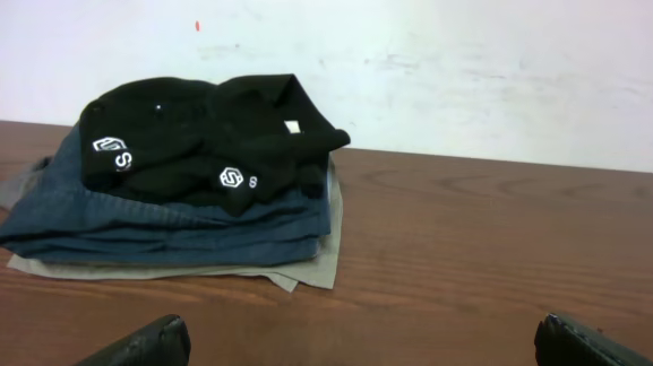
Which way is the white logo near <232, 179> from the fingertips, left or right, and how far?
A: left: 112 mm
B: right: 112 mm
Answer:
A
Operator check: the garment near <202, 150> left or right of TCP?
A: left
B: right
Answer:
A
How much does the wrist need to advance for the fingertips to be even with the tan cloth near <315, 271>?
A: 209 mm
B: 121 mm
Answer:
A
